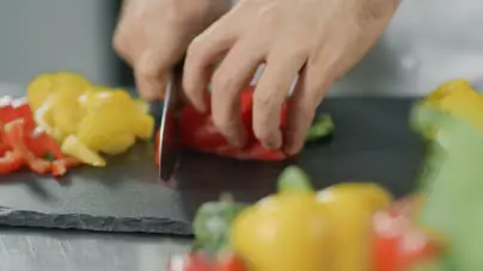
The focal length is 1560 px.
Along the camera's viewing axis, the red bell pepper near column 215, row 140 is 1.36 m out.
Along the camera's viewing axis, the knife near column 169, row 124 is 1.33 m out.
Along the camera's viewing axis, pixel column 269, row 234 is 0.91 m out.
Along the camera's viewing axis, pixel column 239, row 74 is 1.29 m out.
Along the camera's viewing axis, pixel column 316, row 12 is 1.27 m out.
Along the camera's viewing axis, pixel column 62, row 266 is 1.16 m out.
